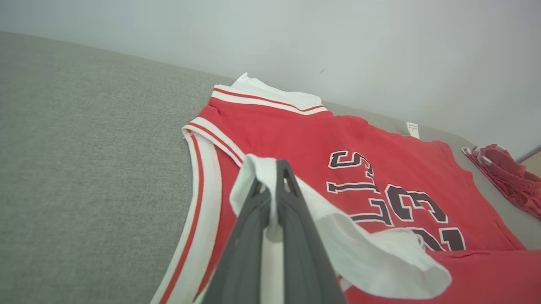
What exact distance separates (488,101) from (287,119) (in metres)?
0.815

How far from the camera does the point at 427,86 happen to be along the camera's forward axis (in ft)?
1.853

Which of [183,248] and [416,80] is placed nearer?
[183,248]

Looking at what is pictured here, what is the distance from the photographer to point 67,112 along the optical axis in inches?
6.98

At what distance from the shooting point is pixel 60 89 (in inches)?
7.67

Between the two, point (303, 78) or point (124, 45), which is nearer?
point (124, 45)

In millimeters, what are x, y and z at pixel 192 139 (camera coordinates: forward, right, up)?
(201, -77, 21)

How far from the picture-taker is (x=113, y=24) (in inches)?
13.85

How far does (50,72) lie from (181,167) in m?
0.195

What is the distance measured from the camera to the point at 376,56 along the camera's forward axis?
48.0 cm

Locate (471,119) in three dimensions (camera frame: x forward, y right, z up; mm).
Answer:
(697, 711, 147)

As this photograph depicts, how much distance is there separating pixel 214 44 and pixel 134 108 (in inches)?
10.68

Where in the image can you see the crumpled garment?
(509, 177)

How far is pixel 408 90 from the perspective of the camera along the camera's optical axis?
0.564 m

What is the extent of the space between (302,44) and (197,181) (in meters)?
0.400

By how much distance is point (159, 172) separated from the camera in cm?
16.7

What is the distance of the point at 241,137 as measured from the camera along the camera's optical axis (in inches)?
8.71

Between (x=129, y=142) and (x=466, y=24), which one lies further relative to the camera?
(x=466, y=24)
